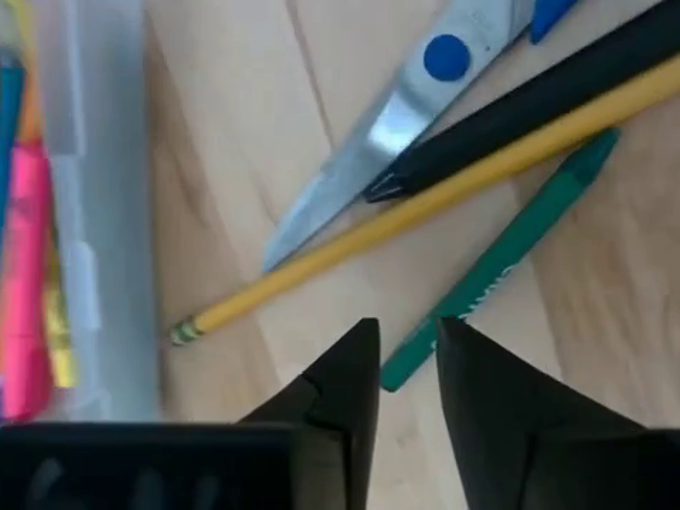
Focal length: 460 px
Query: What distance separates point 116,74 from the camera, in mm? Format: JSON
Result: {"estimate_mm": 132}
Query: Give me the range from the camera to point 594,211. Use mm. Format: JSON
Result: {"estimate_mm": 105}
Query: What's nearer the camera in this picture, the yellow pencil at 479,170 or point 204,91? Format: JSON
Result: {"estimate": "yellow pencil at 479,170"}
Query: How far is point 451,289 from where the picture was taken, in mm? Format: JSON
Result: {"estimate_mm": 124}
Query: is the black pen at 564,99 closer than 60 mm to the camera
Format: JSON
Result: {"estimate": false}
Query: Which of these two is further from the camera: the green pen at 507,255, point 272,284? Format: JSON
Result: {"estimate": "point 272,284"}
